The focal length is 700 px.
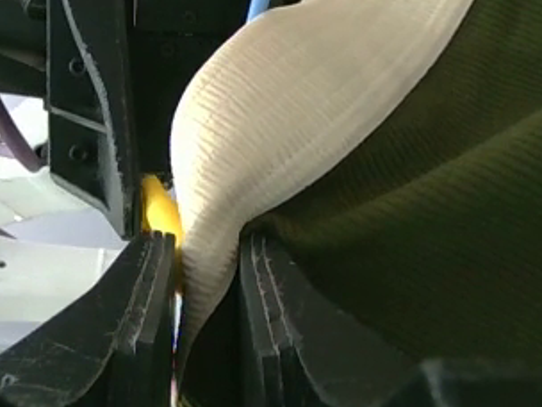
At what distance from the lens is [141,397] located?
8.1cm

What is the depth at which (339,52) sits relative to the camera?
0.148 metres

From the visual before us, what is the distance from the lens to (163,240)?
0.130m

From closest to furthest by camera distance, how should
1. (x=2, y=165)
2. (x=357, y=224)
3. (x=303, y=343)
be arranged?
(x=303, y=343) → (x=357, y=224) → (x=2, y=165)

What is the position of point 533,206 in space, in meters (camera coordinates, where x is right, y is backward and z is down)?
(0.052, -0.144, 0.000)

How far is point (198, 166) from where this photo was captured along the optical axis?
0.131 m

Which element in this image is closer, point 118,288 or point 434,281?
point 118,288

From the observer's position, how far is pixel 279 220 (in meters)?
0.138

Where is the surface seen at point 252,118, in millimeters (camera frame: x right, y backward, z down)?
(-4, -136, -17)

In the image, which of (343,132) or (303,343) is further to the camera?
(343,132)

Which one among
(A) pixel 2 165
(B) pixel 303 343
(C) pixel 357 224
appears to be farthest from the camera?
(A) pixel 2 165

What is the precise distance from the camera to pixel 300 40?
0.474ft

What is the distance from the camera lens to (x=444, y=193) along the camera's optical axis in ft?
0.475

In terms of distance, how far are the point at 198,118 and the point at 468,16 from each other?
70 mm

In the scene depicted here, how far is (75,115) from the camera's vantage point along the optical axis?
0.710 feet

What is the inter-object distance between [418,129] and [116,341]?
9.4 cm

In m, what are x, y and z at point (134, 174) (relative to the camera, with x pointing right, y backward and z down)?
(-0.037, -0.187, -0.008)

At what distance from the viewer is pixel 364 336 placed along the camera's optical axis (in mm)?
88

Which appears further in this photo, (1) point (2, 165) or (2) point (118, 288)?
(1) point (2, 165)

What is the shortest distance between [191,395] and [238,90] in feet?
0.189

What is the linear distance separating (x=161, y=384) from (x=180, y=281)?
0.028 meters

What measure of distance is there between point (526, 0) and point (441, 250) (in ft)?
0.203

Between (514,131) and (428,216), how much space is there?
0.026 meters
